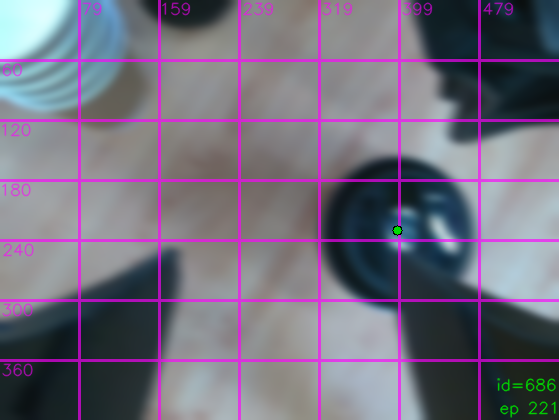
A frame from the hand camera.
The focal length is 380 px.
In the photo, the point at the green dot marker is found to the right of the gripper.
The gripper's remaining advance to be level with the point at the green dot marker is 4.6 cm.
